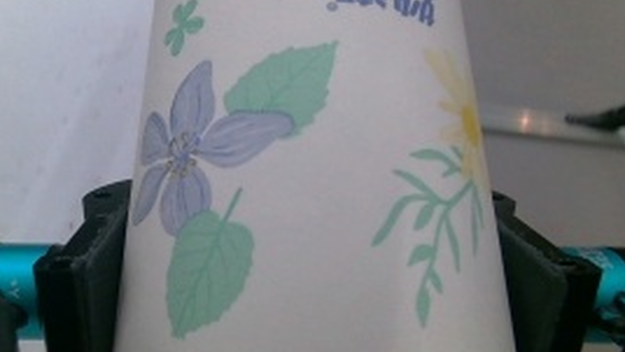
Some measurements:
- depth margin the spot at pixel (577, 36) over the cup at (313, 220): 167.0 cm
- camera depth of the spot at pixel (82, 29): 35.8 cm
- estimated 3D distance, the cup at (313, 220) to the spot at pixel (402, 262): 1.3 cm
- dist the spot at pixel (122, 143) to the spot at pixel (124, 322): 23.3 cm
